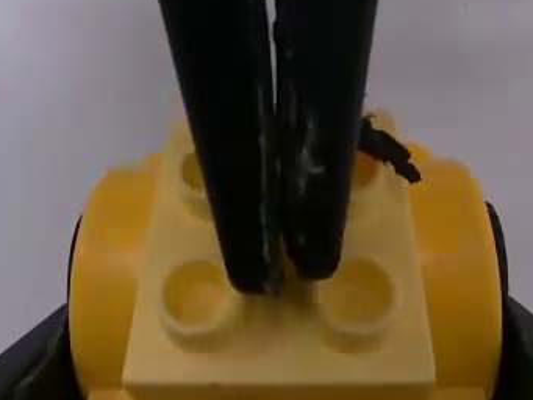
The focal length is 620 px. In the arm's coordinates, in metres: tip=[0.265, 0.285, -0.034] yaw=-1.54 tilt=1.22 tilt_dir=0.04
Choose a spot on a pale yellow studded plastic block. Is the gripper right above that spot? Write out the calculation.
Pale yellow studded plastic block: pixel (285, 363)
Spot straight below the gripper: (289, 335)
Offset right in the image ≈ 0.001 m
Offset up in the image ≈ -0.016 m
Image right, in the arm's axes = (cos(yaw), sin(yaw)) = (cos(-1.54), sin(-1.54)) = (0.031, -1.000)
Image up, in the arm's axes = (-sin(yaw), cos(yaw)) = (1.000, 0.031)
Move = offset right × image right + offset up × image up = 0.001 × (0.031, -1.000) + (-0.016) × (1.000, 0.031) = (-0.016, -0.001) m
Target = tip + move = (0.265, 0.285) + (-0.016, -0.001) = (0.249, 0.284) m
Distance to move = √((-0.016)² + (-0.001)²) = 0.016 m
Lined up (within 0.02 m)? 0.016 < 0.02, so yes
